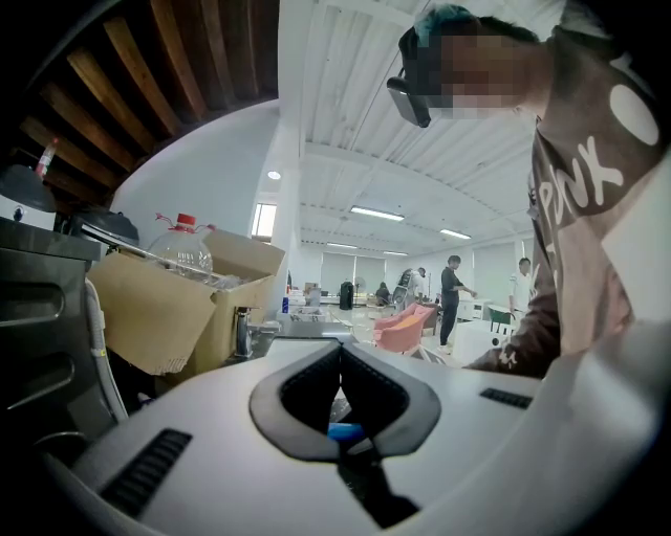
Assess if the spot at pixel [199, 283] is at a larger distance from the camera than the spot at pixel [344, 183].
no
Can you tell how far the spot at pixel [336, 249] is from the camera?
About 5.10 metres.
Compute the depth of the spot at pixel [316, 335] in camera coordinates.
Roughly 0.77 metres.
